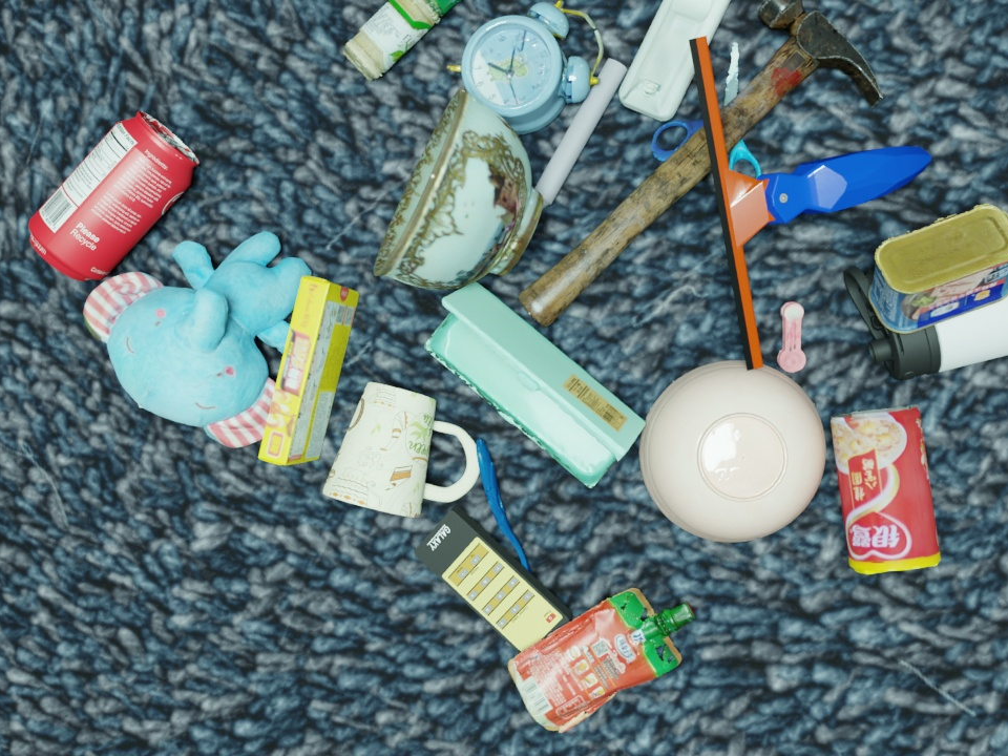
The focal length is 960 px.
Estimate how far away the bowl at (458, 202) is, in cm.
75.4
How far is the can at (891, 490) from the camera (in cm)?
74.5
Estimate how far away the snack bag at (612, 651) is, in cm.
78.3
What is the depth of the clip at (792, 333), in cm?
77.1
